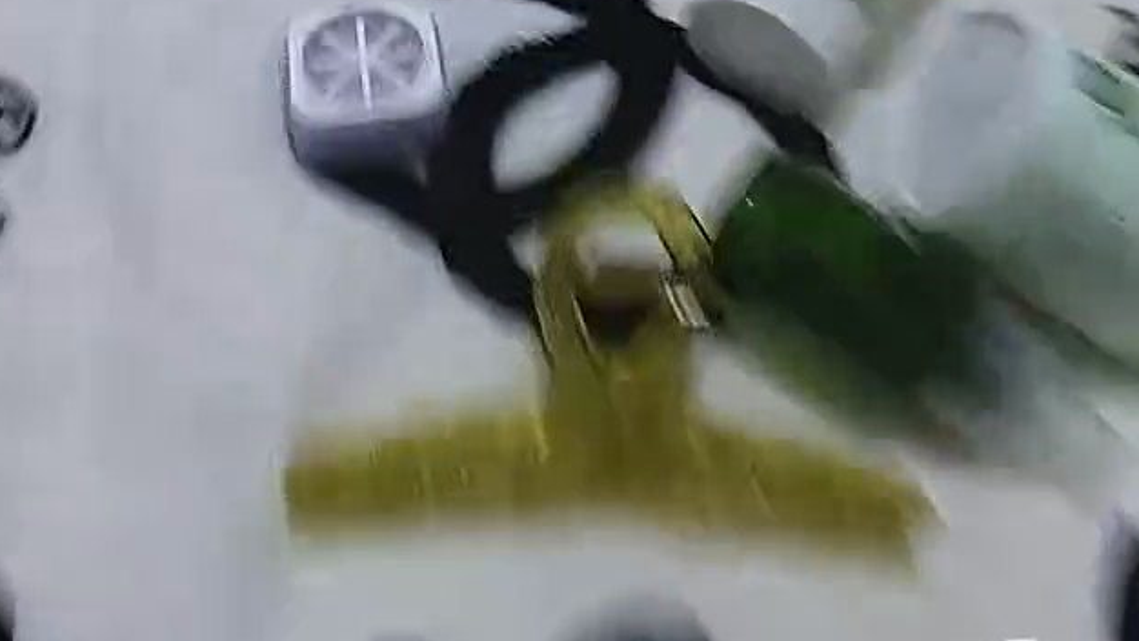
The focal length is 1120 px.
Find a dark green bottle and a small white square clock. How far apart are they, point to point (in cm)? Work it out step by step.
Dark green bottle: at (845, 281), depth: about 18.9 cm
Small white square clock: at (362, 90), depth: about 21.1 cm
Gap in the image plane: about 9.6 cm
Depth gap = 21.1 - 18.9 = 2.2 cm
Straight-line distance = sqrt(gap in the image plane^2 + depth gap^2) = sqrt(9.6^2 + 2.2^2) = 9.8 cm
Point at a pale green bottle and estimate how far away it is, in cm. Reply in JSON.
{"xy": [1108, 226], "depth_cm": 17.6}
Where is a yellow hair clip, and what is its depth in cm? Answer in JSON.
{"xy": [608, 445], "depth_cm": 18.7}
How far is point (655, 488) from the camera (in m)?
0.185
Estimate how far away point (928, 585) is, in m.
0.176
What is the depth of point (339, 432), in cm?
18.9
